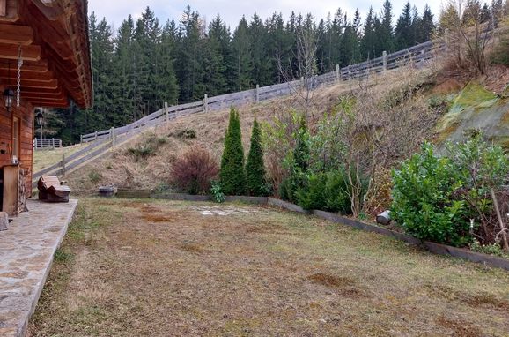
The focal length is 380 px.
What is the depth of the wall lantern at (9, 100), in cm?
570.7
